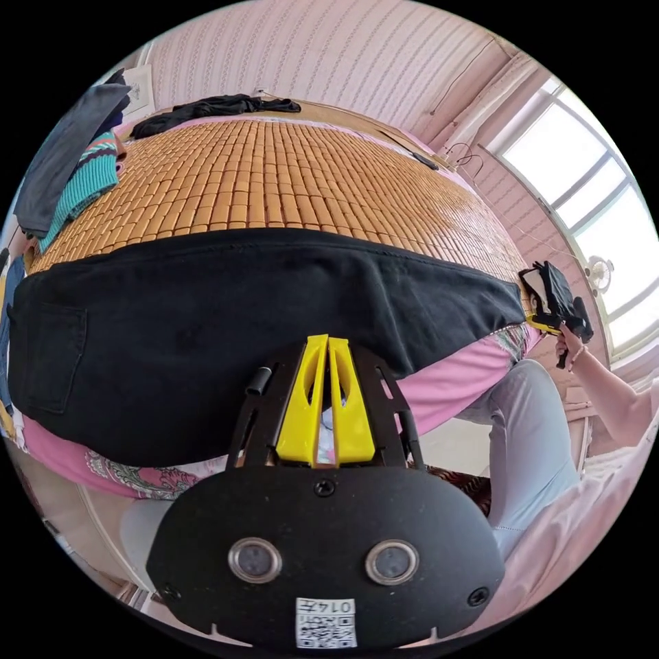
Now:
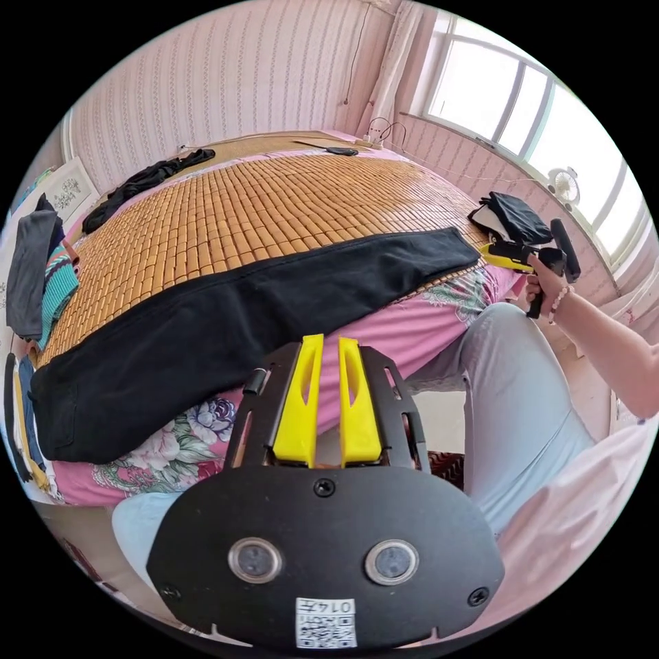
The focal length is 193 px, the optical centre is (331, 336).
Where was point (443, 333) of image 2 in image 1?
[498, 374]
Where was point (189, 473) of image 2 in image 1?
hidden
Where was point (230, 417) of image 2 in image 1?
hidden
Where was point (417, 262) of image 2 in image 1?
[498, 308]
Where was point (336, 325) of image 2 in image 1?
[455, 346]
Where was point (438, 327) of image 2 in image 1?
[498, 367]
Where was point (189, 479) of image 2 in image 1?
hidden
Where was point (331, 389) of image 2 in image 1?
[440, 404]
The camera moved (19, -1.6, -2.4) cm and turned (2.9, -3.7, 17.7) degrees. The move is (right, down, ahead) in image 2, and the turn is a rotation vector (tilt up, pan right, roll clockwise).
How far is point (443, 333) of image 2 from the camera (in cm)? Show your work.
In image 1: (498, 374)
Lens distortion: too large to triangulate
Depth: about 32.2 cm
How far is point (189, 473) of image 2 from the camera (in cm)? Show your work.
In image 1: hidden, so can't triangulate
Depth: about 17.6 cm
